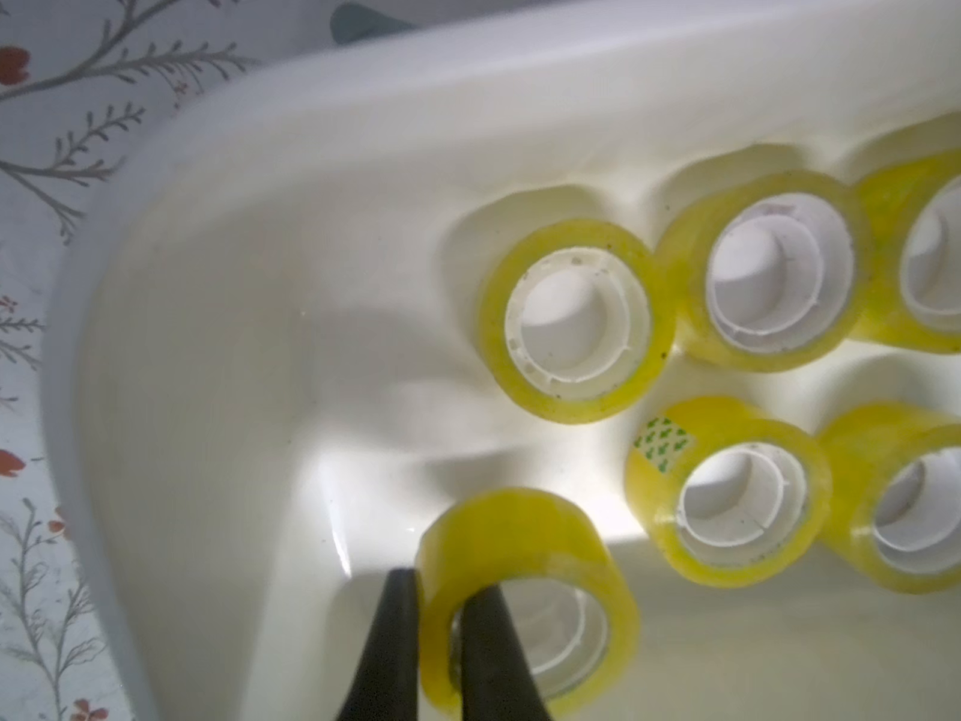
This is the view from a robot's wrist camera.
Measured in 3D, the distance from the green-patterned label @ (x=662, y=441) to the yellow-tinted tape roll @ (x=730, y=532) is 1.4 in.
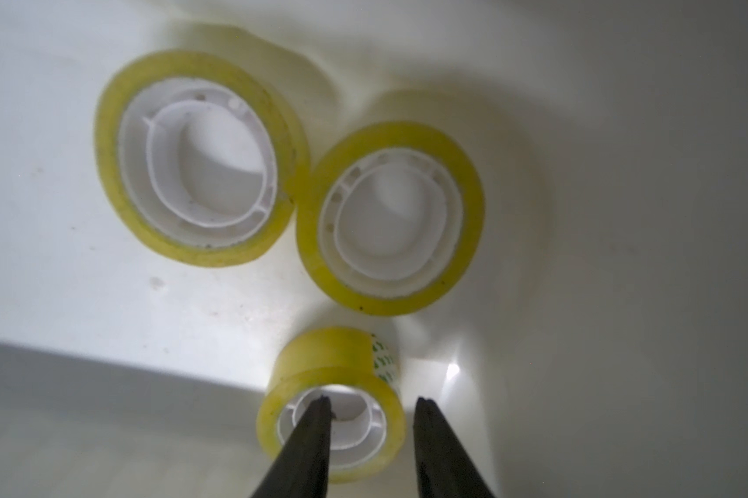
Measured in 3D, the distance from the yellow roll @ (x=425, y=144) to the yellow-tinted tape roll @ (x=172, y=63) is 2.2 in.
